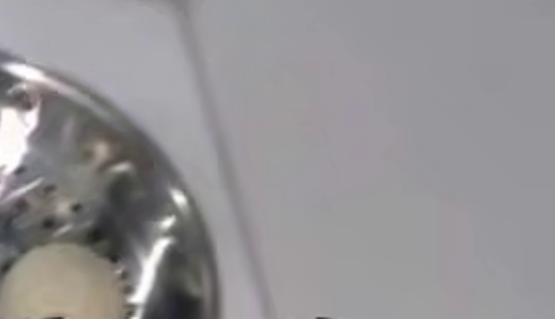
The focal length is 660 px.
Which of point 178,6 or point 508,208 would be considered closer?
point 508,208

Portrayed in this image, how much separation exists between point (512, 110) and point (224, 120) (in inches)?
15.72

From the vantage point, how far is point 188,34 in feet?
2.917

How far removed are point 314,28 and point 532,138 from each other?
0.849ft

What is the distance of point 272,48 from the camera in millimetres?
689

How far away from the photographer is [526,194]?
41.3 centimetres

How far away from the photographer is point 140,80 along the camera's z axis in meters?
0.790

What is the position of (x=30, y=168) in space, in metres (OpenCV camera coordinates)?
(-0.168, 0.006, 0.431)

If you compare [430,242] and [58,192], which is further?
[430,242]

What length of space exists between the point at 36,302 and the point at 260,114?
39.7cm

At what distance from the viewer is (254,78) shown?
71.4 cm

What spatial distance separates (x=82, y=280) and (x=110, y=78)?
0.458 m

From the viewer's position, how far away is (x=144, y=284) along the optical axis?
1.311 ft

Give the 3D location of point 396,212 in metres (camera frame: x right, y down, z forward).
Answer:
(0.084, 0.039, 0.507)

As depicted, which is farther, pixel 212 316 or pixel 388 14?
pixel 388 14

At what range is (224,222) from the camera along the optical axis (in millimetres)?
699

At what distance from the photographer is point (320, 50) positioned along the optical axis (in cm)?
61.2

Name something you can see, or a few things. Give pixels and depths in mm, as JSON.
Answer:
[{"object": "basket", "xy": [174, 236], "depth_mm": 389}]
